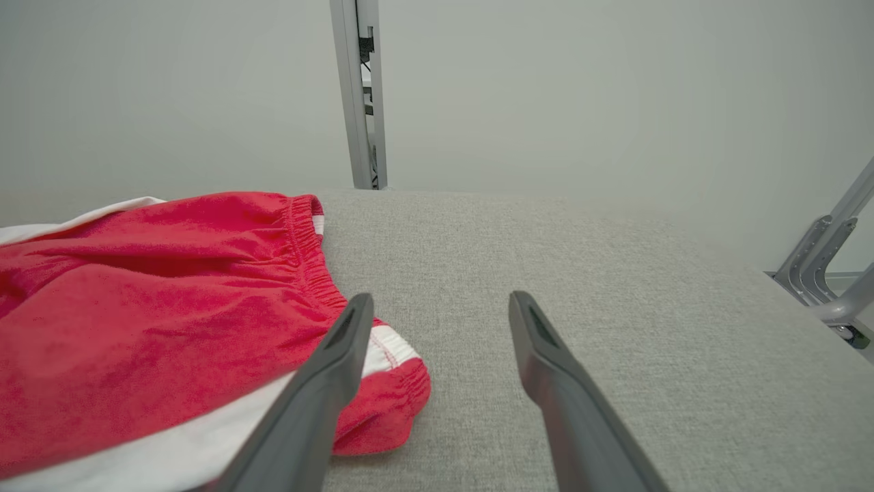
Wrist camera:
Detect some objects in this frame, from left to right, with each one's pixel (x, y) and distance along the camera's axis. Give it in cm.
1. red and white shorts: [143, 342]; 14.9 cm
2. grey metal frame: [351, 20]; 50.5 cm

